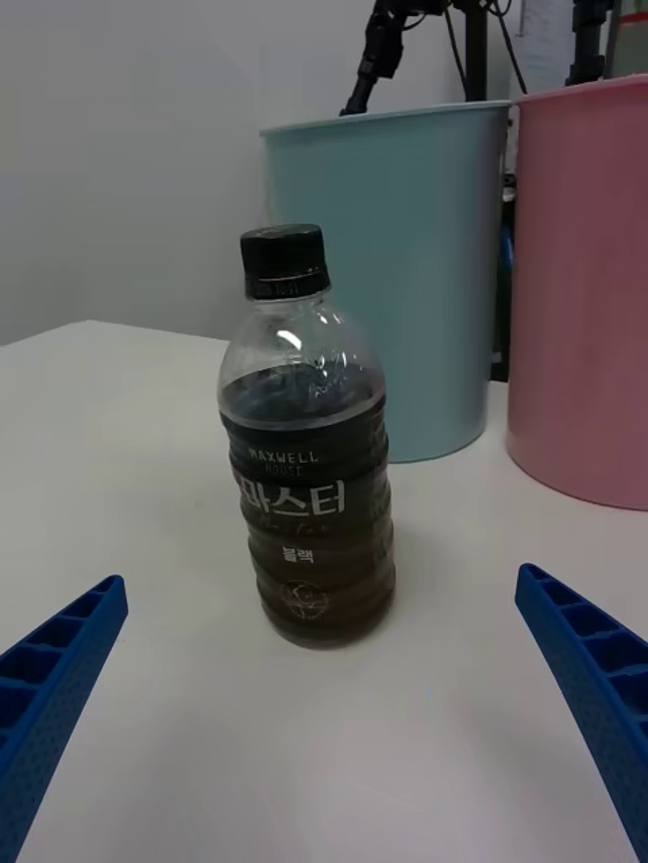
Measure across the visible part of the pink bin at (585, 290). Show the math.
Physical size ~ 22.2 cm
Edge pixels: (577, 85), (577, 498)
Apparent size = 498 - 85 = 413 px
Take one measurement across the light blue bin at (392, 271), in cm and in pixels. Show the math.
Physical size ~ 21.8 cm
Edge pixels: (385, 114), (406, 461)
Apparent size = sqrt((406 - 385)**2 + (461 - 114)**2) = 348 px
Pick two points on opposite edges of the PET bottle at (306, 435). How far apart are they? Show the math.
Physical size ~ 6.3 cm
Edge pixels: (229, 439), (386, 431)
Apparent size = sqrt((386 - 229)**2 + (439 - 431)**2) = 157 px
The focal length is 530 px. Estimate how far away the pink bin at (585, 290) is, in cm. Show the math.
Distance = focal length * physical size / apparent size = 530 * 22.2 / 413 = 28.5 cm
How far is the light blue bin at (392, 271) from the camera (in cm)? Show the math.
Distance = focal length * physical size / apparent size = 530 * 21.8 / 348 = 33.2 cm
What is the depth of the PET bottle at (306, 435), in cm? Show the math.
Distance = focal length * physical size / apparent size = 530 * 6.3 / 157 = 21.3 cm
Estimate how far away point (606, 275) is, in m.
0.263
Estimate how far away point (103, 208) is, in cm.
136.6
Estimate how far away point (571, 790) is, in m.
0.186
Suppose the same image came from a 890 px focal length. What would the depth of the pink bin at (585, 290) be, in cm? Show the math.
Distance = focal length * physical size / apparent size = 890 * 22.2 / 413 = 47.8 cm
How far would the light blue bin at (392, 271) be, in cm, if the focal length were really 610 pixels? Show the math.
Distance = focal length * physical size / apparent size = 610 * 21.8 / 348 = 38.2 cm
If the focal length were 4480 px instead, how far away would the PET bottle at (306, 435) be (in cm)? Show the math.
Distance = focal length * physical size / apparent size = 4480 * 6.3 / 157 = 179.8 cm
